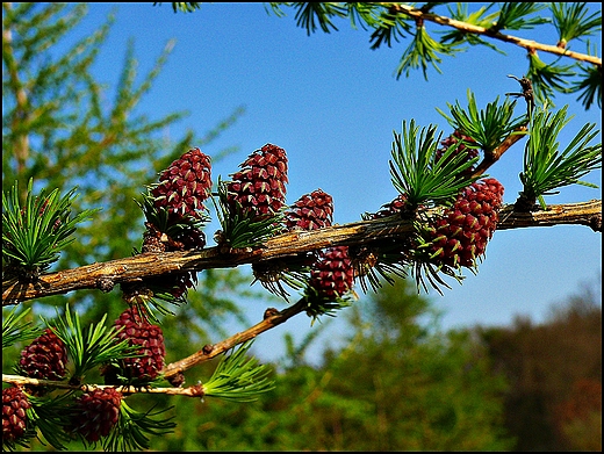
depth from camera for the red-purple cone @ x=467, y=224
Reply in plain English.
=> Along the camera's viewing axis, the red-purple cone @ x=467, y=224 is 28 cm out.
Compute the real length of the red-purple cone @ x=467, y=224. Reply in plain English.
=> Lengthwise, the red-purple cone @ x=467, y=224 comes in at around 3 cm.
